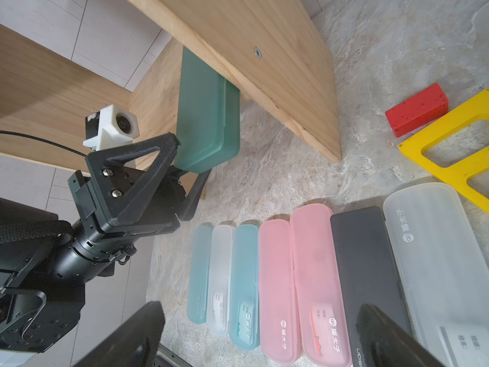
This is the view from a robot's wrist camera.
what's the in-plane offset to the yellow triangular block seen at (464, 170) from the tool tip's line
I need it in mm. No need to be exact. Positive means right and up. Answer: (229, 8)
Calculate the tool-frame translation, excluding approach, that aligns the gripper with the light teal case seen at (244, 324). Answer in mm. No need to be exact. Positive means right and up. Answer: (-30, -306)
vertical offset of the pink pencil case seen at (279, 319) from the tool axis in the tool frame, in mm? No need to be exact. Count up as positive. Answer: -248
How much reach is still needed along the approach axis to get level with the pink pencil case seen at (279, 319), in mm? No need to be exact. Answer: 166
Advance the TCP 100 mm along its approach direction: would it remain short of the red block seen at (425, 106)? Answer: yes
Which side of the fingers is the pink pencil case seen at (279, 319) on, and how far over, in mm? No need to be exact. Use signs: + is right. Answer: 33
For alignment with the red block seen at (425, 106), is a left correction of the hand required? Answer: no
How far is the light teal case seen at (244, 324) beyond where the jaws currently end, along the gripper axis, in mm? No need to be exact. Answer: 194
